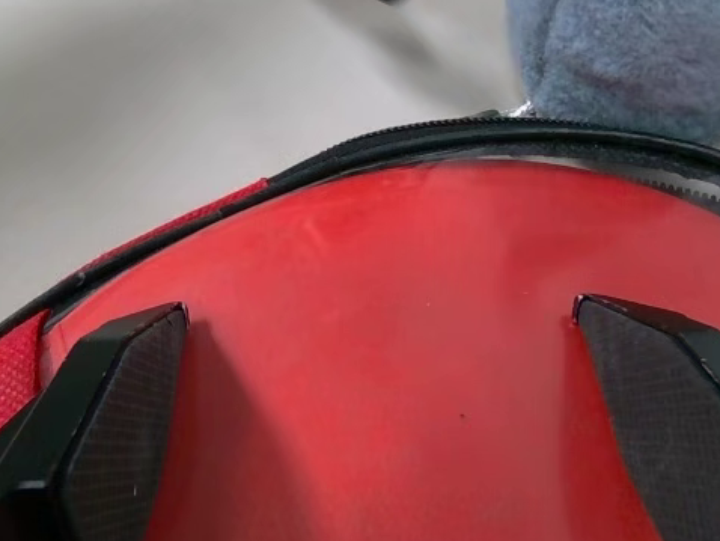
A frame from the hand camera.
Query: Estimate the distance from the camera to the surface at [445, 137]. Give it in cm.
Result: 12.4
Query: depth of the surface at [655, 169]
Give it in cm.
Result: 12.3
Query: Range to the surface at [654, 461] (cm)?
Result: 8.3
